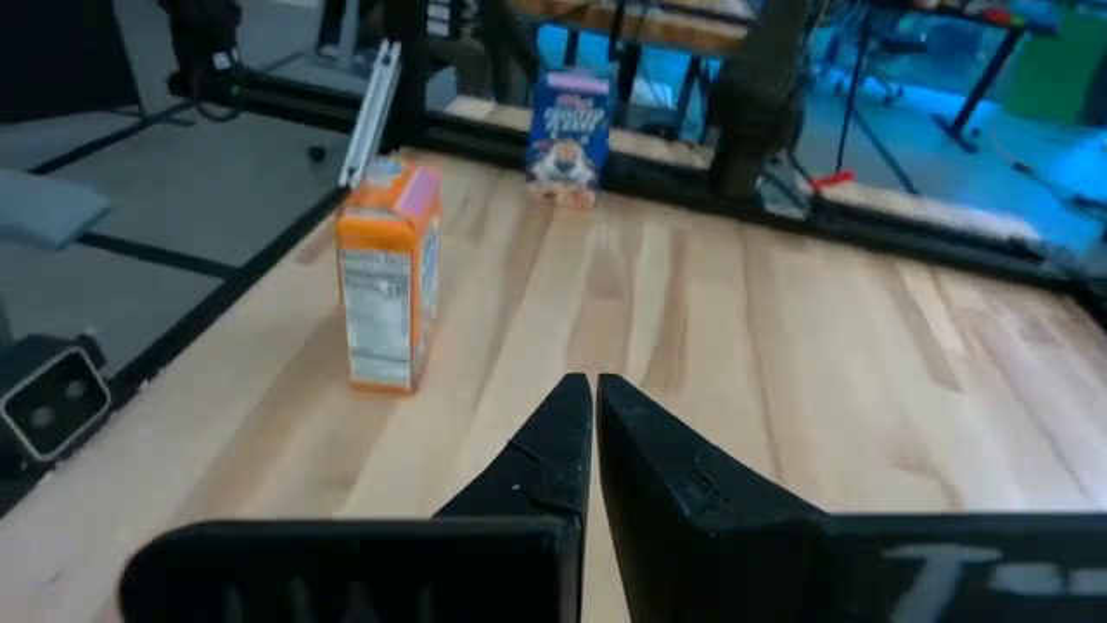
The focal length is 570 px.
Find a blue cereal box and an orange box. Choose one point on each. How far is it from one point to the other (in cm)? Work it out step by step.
Blue cereal box: pixel (566, 149), depth ≈ 53.0 cm
Orange box: pixel (390, 213), depth ≈ 27.7 cm
Offset across the image ≈ 14.0 cm
Depth offset = 53.0 - 27.7 = 25.3 cm
Straight-line distance = √(offset across the image² + depth offset²) = √(14.0² + 25.3²) = 28.9 cm
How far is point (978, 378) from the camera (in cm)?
45.0
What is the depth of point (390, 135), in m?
0.608
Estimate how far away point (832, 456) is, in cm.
36.2
